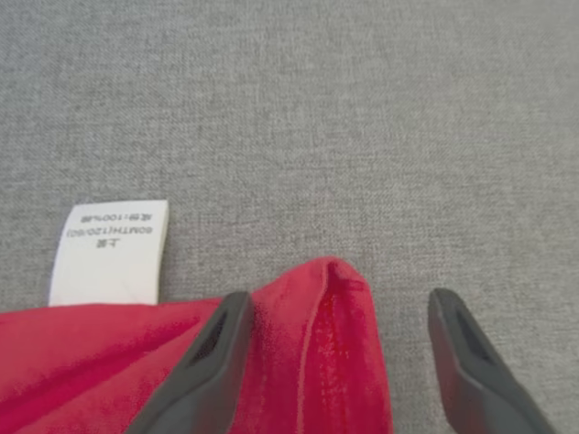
Euclidean distance the surface at column 140, row 68 to the surface at column 572, row 133 (centimetres): 14
depth to the surface at column 302, row 273 (centimetres): 12
direct distance the surface at column 302, row 273–the surface at column 252, row 172 (centimetres): 3
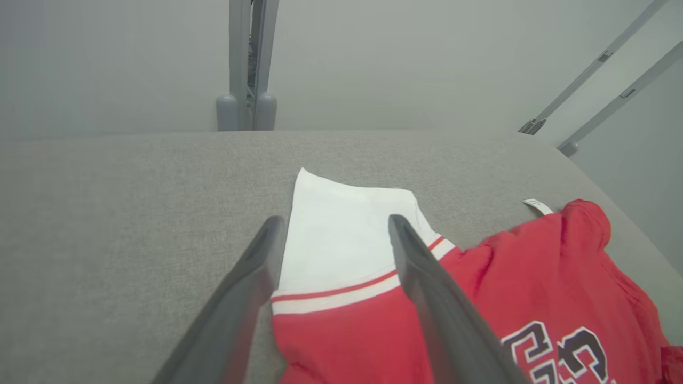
Euclidean distance the surface at column 431, row 125 to the surface at column 363, row 306 (centimetres): 72
depth to the surface at column 200, row 148 (centimetres): 24
direct distance the surface at column 200, row 148–the surface at column 247, row 56 (centimetres): 30
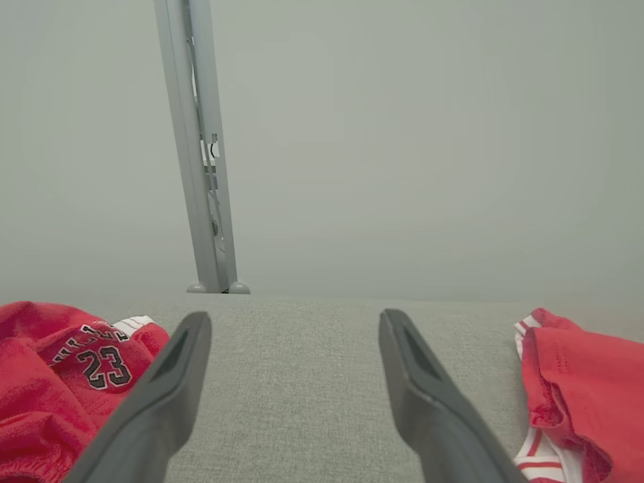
Euclidean distance the surface at column 161, row 206 to the surface at column 480, row 24 (centimetres): 55
depth to the surface at column 242, row 136 (centimetres): 67
direct distance the surface at column 254, row 171–the surface at column 609, row 476 (centimetres): 60
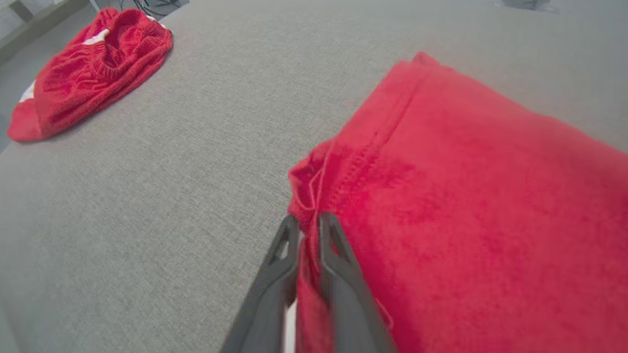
Euclidean distance the surface at column 147, row 169 to the surface at column 168, row 205 (centimetres): 5
depth to the surface at column 98, row 33 (centimetres): 32
direct distance the surface at column 134, row 44–the surface at column 98, row 33 (centimetres): 5
